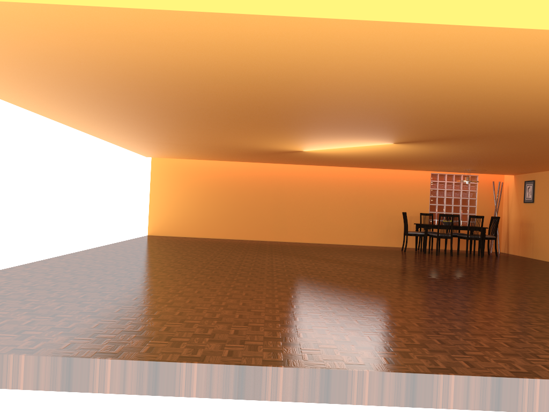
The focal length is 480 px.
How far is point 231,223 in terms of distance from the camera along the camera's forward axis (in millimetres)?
10715

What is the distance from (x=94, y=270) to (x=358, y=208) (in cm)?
683

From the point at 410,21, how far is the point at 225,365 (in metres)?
1.91

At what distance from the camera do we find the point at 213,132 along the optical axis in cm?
626

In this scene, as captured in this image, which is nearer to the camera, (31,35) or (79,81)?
(31,35)

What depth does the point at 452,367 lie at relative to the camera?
245 centimetres

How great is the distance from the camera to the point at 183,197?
10.7m

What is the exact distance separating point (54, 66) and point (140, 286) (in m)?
1.99

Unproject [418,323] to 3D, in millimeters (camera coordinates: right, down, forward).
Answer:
(1024, 837, 3382)

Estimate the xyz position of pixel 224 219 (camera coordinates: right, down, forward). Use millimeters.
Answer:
(-1118, 308, 10718)

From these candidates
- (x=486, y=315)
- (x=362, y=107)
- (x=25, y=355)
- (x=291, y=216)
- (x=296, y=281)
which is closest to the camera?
(x=25, y=355)

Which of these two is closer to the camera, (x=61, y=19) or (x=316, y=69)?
(x=61, y=19)

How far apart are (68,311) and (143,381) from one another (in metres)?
1.20

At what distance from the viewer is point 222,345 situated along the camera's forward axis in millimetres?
2638

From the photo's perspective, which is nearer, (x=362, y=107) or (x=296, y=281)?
(x=362, y=107)

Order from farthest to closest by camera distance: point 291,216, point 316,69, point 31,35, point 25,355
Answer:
point 291,216 → point 316,69 → point 31,35 → point 25,355

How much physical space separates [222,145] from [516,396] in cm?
588

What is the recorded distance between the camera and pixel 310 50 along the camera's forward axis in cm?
282

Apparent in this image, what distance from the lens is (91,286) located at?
4184mm

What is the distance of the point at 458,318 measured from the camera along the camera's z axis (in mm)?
3624

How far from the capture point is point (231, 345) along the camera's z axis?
104 inches

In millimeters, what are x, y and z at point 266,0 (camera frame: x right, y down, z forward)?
(-38, -1005, 2323)

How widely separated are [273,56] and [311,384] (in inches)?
75.6
